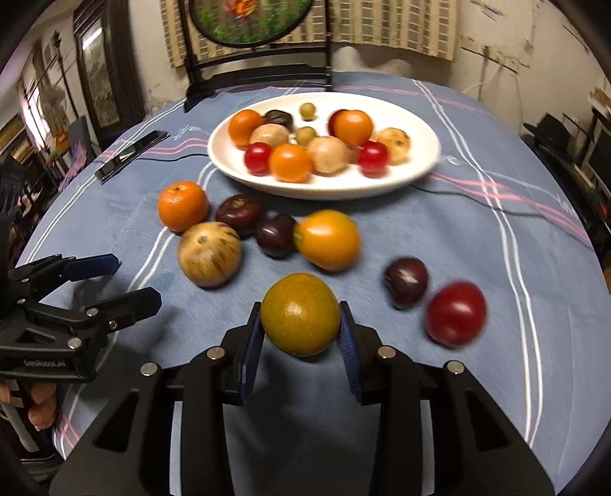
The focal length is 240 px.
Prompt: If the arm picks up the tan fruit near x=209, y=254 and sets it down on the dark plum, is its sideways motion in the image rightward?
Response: yes

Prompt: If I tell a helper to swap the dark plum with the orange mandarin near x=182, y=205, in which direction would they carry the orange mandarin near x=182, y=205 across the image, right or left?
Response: right

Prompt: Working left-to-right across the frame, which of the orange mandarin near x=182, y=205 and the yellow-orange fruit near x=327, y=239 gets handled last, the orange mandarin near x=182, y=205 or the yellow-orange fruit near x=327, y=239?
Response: the yellow-orange fruit

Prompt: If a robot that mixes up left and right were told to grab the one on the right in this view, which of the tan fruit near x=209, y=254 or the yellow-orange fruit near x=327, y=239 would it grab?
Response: the tan fruit

